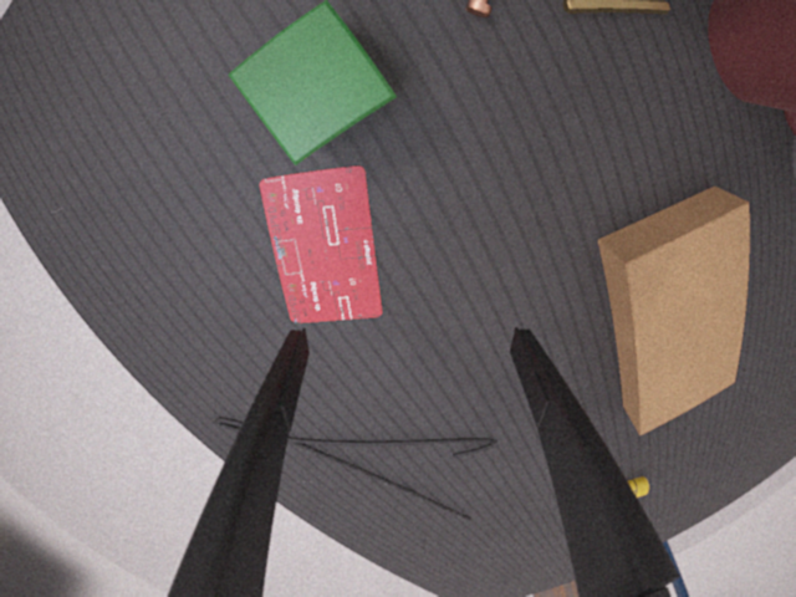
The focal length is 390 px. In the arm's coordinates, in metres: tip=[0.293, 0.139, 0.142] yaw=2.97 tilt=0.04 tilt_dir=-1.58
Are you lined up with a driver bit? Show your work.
Driver bit: at (616, 6)
Where the gripper would land: (406, 268)
Error right in the picture ≈ 0.102 m
Error up in the picture ≈ 0.149 m
Picture right, in the arm's axes = (cos(yaw), sin(yaw)) = (cos(2.97), sin(2.97)) = (-0.985, 0.171)
Picture up, in the arm's axes = (-sin(yaw), cos(yaw)) = (-0.171, -0.985)
Move = error right · picture right + error up · picture up = 0.102 · (-0.985, 0.171) + 0.149 · (-0.171, -0.985) = (-0.126, -0.129) m
New position = tip + move = (0.293, 0.139) + (-0.126, -0.129) = (0.167, 0.010) m
Distance to move = √((-0.126)² + (-0.129)²) = 0.180 m
Lined up (within 0.02 m)? 0.180 ≥ 0.02, so no
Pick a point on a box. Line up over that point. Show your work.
Box: at (678, 304)
Where the gripper would land: (406, 268)
Error right in the picture ≈ 0.157 m
Error up in the picture ≈ -0.004 m
Picture right, in the arm's axes = (cos(yaw), sin(yaw)) = (cos(2.97), sin(2.97)) = (-0.985, 0.171)
Picture up, in the arm's axes = (-sin(yaw), cos(yaw)) = (-0.171, -0.985)
Move = error right · picture right + error up · picture up = 0.157 · (-0.985, 0.171) + (-0.004) · (-0.171, -0.985) = (-0.154, 0.031) m
New position = tip + move = (0.293, 0.139) + (-0.154, 0.031) = (0.139, 0.170) m
Distance to move = √((-0.154)² + 0.031²) = 0.157 m
Lined up before moving (within 0.02 m)? 0.157 ≥ 0.02, so no
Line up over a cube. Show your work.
Cube: at (311, 82)
Where the gripper would land: (406, 268)
Error right in the picture ≈ -0.036 m
Error up in the picture ≈ 0.095 m
Picture right, in the arm's axes = (cos(yaw), sin(yaw)) = (cos(2.97), sin(2.97)) = (-0.985, 0.171)
Picture up, in the arm's axes = (-sin(yaw), cos(yaw)) = (-0.171, -0.985)
Move = error right · picture right + error up · picture up = -0.036 · (-0.985, 0.171) + 0.095 · (-0.171, -0.985) = (0.019, -0.100) m
New position = tip + move = (0.293, 0.139) + (0.019, -0.100) = (0.312, 0.039) m
Distance to move = √(0.019² + (-0.100)²) = 0.102 m
Lined up before moving (within 0.02 m)? 0.102 ≥ 0.02, so no
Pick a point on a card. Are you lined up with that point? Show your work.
Card: at (323, 244)
Where the gripper would land: (406, 268)
Error right in the picture ≈ -0.043 m
Error up in the picture ≈ 0.014 m
Picture right, in the arm's axes = (cos(yaw), sin(yaw)) = (cos(2.97), sin(2.97)) = (-0.985, 0.171)
Picture up, in the arm's axes = (-sin(yaw), cos(yaw)) = (-0.171, -0.985)
Move = error right · picture right + error up · picture up = -0.043 · (-0.985, 0.171) + 0.014 · (-0.171, -0.985) = (0.040, -0.021) m
New position = tip + move = (0.293, 0.139) + (0.040, -0.021) = (0.333, 0.118) m
Distance to move = √(0.040² + (-0.021)²) = 0.045 m
Lined up (within 0.02 m)? 0.045 ≥ 0.02, so no
